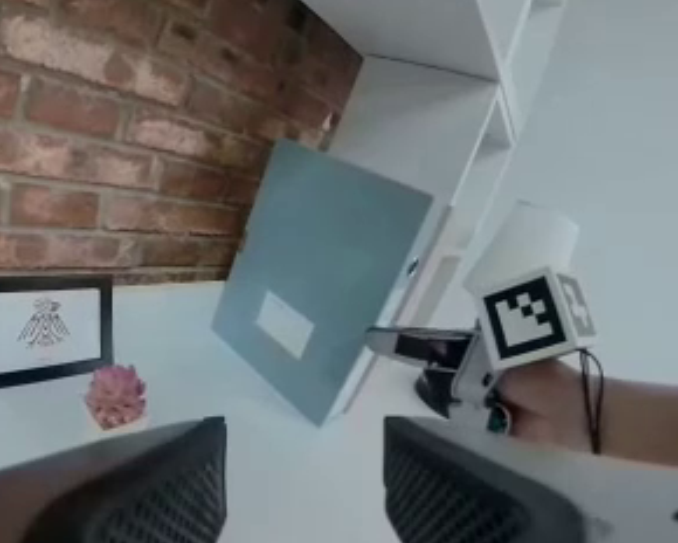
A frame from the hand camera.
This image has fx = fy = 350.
Checking the spot at pixel (326,127) against the spot at pixel (97,267), the farther from the camera turns out to be the spot at pixel (326,127).
The camera sees the spot at pixel (534,15) at a depth of 60.7 centimetres.
The spot at pixel (192,375) has a depth from the camera of 43.5 centimetres.
The spot at pixel (606,349) appears at a camera distance of 85.4 centimetres.
Of the spot at pixel (335,298) and the spot at pixel (604,162), the lower depth value goes to the spot at pixel (335,298).
distance from the spot at pixel (335,298) to the spot at pixel (604,162) is roughly 84.0 centimetres
